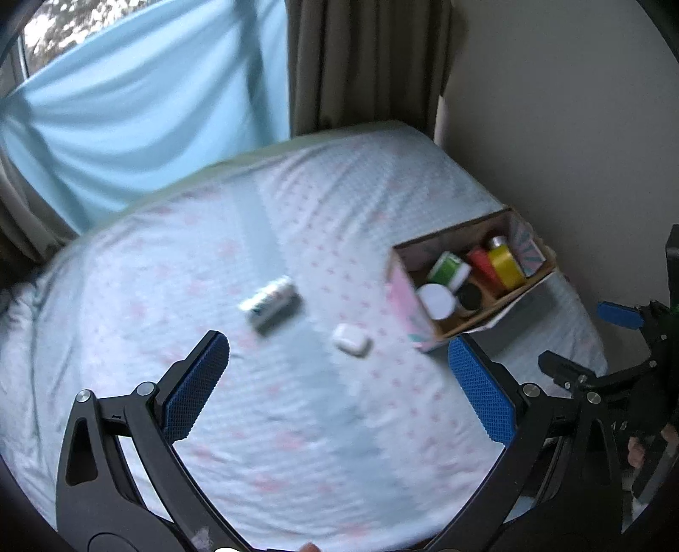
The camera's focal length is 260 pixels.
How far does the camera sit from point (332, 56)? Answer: ~54.8 centimetres
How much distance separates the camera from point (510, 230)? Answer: ~46.2 centimetres
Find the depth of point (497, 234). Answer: ~48.5 centimetres
